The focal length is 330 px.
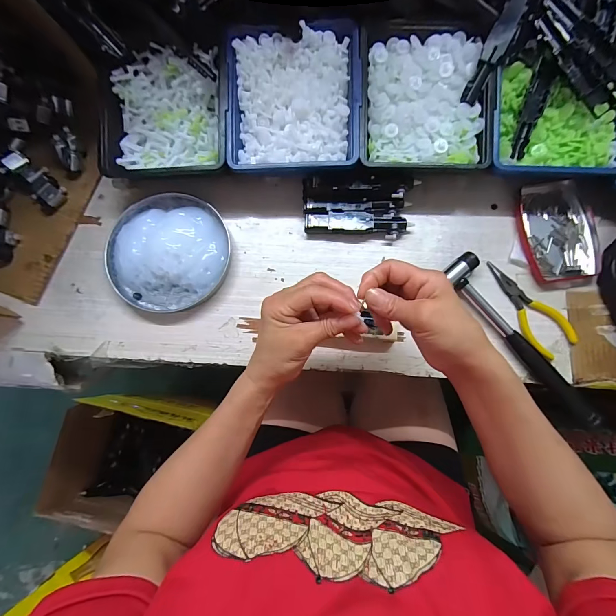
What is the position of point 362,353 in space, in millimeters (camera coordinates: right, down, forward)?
(65, 55, 382)

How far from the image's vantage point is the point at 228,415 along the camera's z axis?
0.968ft

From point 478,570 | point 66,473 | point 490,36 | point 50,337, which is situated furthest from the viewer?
point 66,473

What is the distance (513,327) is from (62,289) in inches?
21.43

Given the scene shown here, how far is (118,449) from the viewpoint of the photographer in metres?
0.77

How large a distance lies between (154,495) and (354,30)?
0.52 m

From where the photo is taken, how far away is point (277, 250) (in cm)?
41.0

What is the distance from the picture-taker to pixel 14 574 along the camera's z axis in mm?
1022

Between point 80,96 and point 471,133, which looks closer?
point 471,133

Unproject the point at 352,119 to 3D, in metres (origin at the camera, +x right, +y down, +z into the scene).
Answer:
(0.049, -0.206, 0.368)

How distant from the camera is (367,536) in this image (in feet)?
0.76

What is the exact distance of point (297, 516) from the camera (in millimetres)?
236

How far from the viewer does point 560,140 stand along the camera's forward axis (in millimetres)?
364

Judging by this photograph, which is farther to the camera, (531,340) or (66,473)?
(66,473)

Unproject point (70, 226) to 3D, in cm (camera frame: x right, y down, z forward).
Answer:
(-29.7, -10.1, 42.6)

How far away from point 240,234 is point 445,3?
33.1 centimetres

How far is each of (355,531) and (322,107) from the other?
41.5cm

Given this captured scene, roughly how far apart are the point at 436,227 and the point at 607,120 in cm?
20.4

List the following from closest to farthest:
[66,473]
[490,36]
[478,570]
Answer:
1. [478,570]
2. [490,36]
3. [66,473]

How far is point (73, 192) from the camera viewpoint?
431 mm

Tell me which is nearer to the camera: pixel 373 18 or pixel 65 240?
pixel 373 18

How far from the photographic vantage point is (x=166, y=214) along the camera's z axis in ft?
1.34

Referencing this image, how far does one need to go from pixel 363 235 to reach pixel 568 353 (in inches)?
10.72
